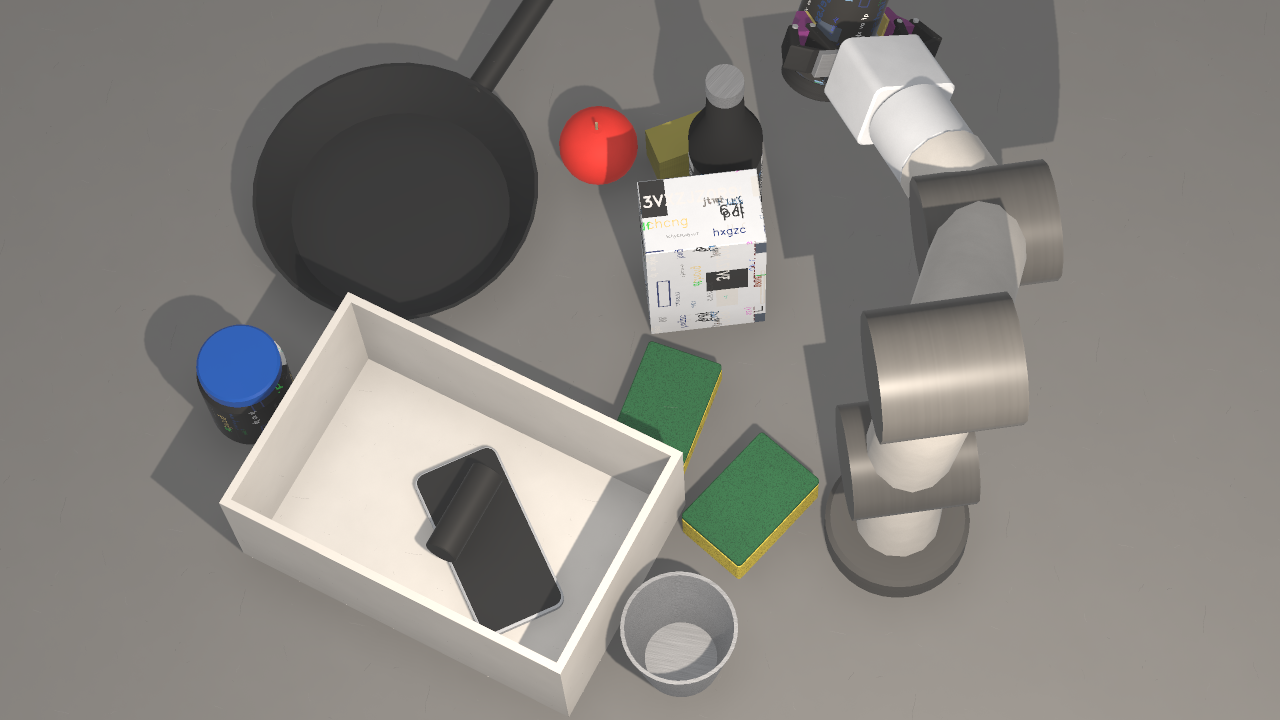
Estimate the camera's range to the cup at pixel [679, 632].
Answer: 230 centimeters
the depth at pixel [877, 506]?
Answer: 215 centimeters
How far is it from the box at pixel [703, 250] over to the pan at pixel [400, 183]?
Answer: 33 centimeters
